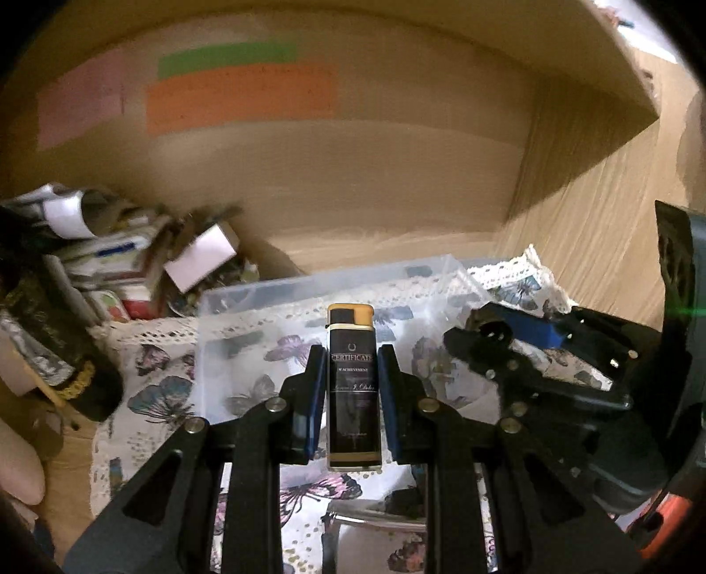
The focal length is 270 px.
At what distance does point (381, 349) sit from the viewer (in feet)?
0.378

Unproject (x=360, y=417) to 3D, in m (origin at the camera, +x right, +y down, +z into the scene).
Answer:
(0.003, 0.054, 0.102)

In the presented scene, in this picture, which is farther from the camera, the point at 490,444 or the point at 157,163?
the point at 157,163

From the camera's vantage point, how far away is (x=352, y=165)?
297mm

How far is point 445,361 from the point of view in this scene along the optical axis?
0.264m

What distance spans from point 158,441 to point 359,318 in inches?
8.15

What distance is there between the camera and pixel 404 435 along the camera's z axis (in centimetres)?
6.9

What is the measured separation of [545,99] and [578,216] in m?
0.191

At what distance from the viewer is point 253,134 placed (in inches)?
9.38

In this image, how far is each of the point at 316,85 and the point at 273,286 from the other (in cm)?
21.1

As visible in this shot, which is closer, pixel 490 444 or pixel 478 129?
pixel 490 444

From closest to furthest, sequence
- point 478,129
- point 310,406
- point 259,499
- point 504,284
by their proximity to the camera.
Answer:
point 259,499
point 310,406
point 478,129
point 504,284

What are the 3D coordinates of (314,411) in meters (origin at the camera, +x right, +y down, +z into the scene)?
(-0.012, 0.039, 0.078)

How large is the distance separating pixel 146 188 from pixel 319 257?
0.243 meters

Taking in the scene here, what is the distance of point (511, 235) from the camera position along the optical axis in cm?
41.2

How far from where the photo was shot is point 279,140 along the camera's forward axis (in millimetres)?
251

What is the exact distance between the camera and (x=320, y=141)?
0.266m

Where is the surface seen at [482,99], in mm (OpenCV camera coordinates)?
(175, -253, 271)

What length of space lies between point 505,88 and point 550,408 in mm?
402

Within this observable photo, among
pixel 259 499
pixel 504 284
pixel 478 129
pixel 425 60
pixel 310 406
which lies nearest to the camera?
pixel 259 499

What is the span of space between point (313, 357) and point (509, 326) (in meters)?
0.115

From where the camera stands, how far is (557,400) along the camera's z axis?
0.080m
